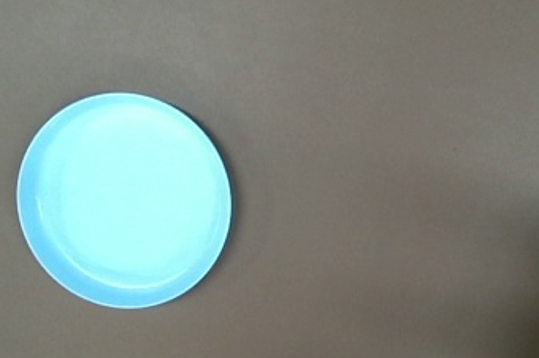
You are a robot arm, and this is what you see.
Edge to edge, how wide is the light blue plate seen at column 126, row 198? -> 18.4 centimeters
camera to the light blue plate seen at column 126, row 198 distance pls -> 53.6 centimeters
